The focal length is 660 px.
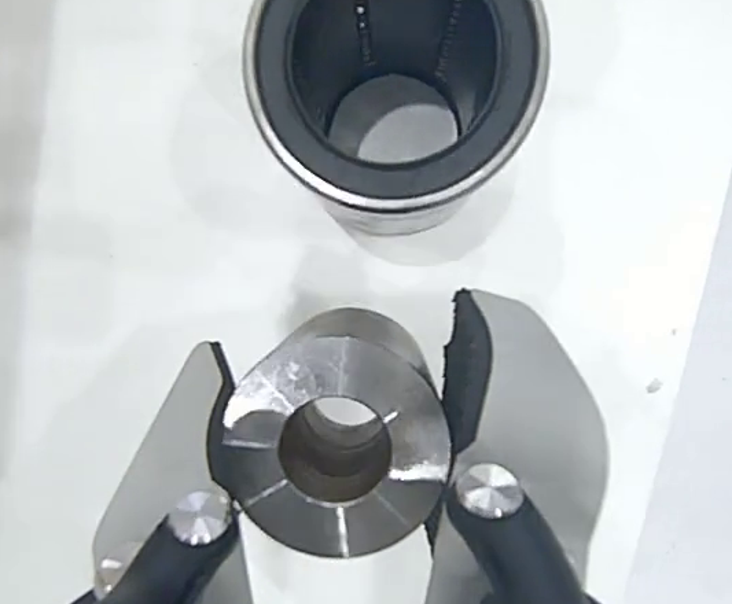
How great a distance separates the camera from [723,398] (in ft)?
2.399

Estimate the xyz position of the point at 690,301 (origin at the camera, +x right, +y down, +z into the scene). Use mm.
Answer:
(85, 0, 173)

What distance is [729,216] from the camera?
2.368 ft

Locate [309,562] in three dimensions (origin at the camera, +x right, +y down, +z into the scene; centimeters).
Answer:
(-1.8, 7.6, 18.5)

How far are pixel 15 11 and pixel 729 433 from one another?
0.787 meters

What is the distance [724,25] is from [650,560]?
73.6 centimetres

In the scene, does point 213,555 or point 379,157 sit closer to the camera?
point 213,555

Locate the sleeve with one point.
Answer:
(334, 452)

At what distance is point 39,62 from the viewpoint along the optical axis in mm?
183

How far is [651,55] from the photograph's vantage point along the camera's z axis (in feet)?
0.557

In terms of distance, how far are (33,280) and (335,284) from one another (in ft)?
0.287

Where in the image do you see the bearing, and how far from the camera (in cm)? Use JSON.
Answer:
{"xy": [392, 74], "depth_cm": 17.5}

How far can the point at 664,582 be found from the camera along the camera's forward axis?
2.456ft

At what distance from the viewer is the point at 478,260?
0.177 m

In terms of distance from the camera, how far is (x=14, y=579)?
19.0cm

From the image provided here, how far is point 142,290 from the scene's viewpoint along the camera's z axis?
7.27 inches

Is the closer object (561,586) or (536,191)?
(561,586)

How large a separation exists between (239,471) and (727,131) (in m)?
0.150

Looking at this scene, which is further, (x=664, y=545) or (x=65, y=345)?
(x=664, y=545)
